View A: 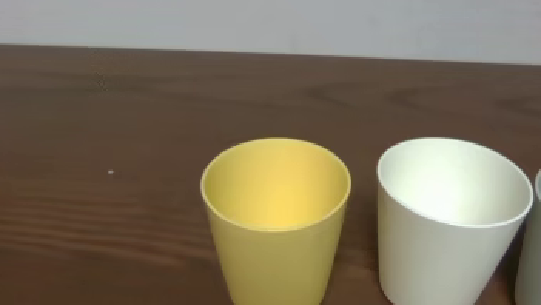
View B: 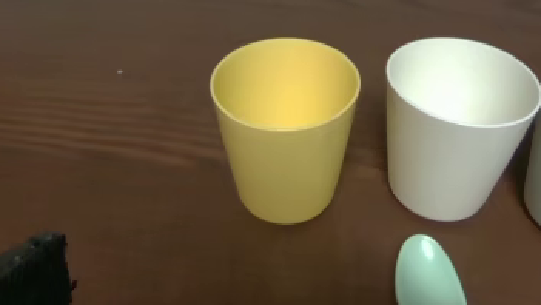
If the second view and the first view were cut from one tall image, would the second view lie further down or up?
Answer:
down
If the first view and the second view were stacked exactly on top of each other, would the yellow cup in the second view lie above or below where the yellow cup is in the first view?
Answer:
above
